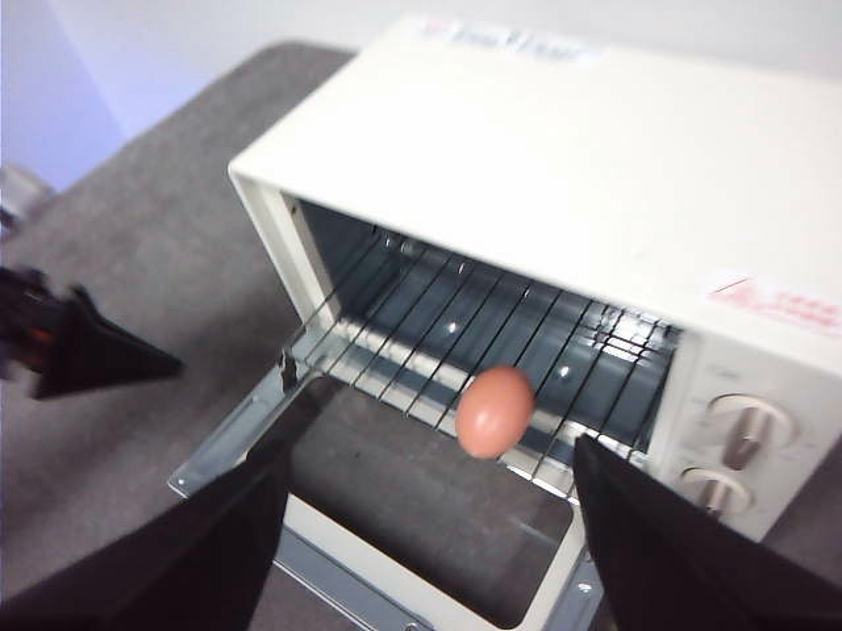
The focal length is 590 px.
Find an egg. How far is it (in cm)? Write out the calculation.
Pixel: (495, 408)
Opposite edges: (472, 456), (516, 369)
Apparent size = √((516 − 472)² + (456 − 369)²) = 97 px
Real size ≈ 6.0 cm
Depth = focal length × real size / apparent size = 590 × 6.0 / 97 = 36.5 cm
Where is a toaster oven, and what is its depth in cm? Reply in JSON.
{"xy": [609, 222], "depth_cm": 30.1}
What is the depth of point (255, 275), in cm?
61.1
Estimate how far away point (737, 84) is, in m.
0.359
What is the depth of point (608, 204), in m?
0.310
